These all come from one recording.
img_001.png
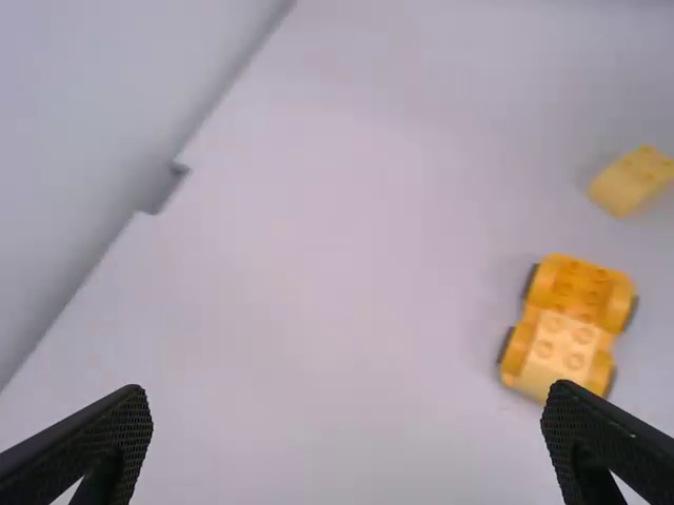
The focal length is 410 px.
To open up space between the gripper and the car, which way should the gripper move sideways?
left
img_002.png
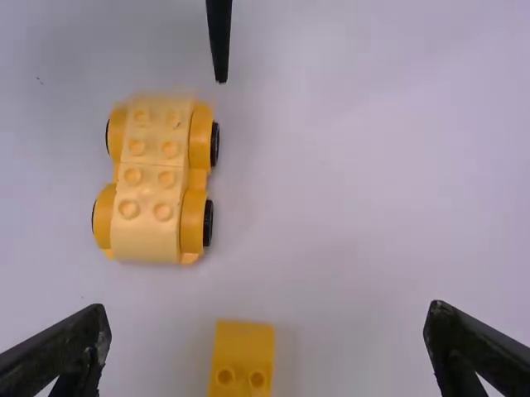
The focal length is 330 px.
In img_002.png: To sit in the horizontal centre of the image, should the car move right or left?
right
